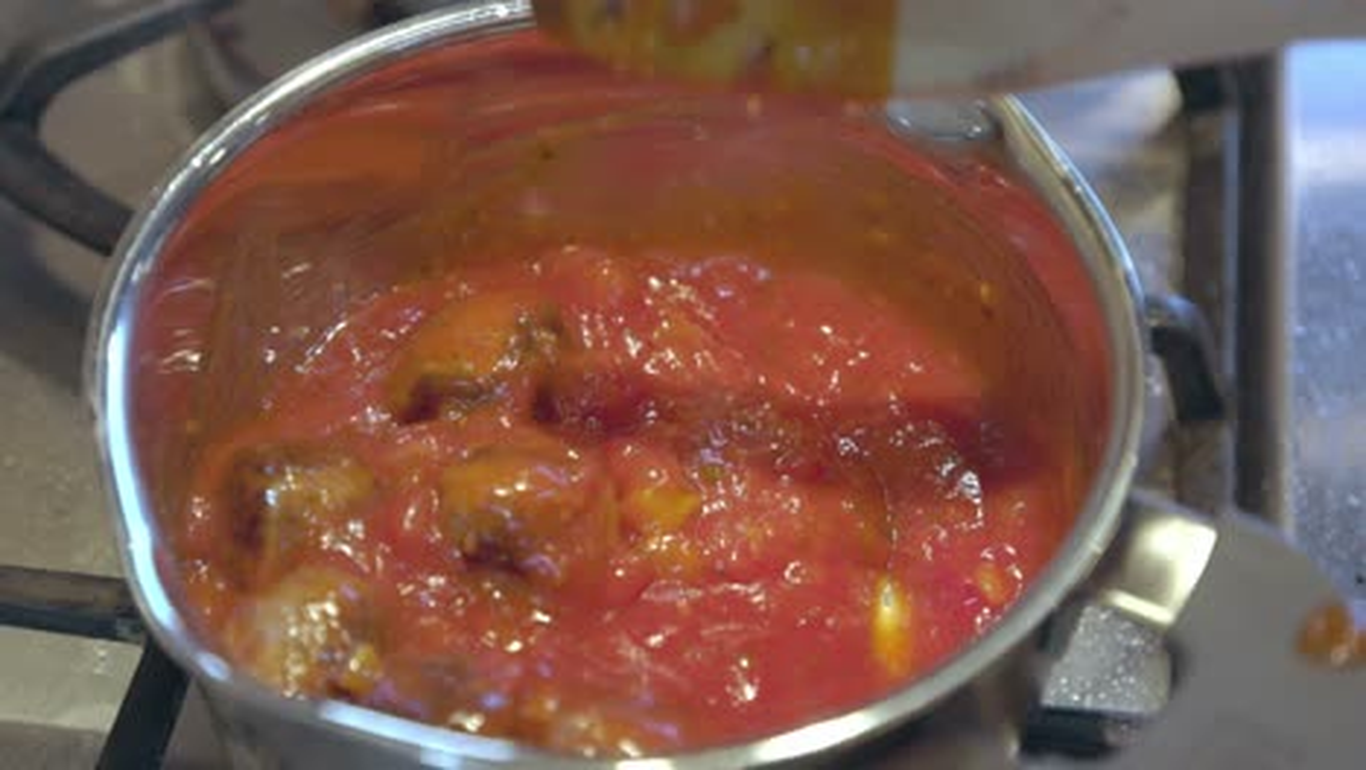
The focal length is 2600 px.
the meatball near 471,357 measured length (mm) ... 36
